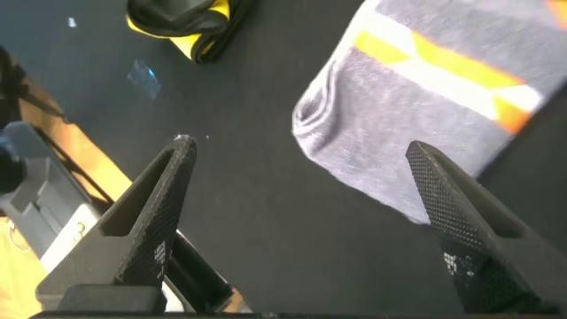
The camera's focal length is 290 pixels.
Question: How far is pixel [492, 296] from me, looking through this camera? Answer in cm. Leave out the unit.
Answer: 7.6

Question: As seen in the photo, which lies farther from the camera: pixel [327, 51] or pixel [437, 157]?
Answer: pixel [327, 51]

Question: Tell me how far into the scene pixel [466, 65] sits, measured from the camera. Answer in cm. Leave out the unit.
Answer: 22.8

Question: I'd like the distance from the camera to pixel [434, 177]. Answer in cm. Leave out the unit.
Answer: 10.5

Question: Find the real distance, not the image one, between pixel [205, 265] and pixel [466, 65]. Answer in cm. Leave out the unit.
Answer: 37.1

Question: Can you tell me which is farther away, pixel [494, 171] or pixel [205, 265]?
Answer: pixel [205, 265]

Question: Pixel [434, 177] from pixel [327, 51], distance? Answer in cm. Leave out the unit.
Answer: 24.3

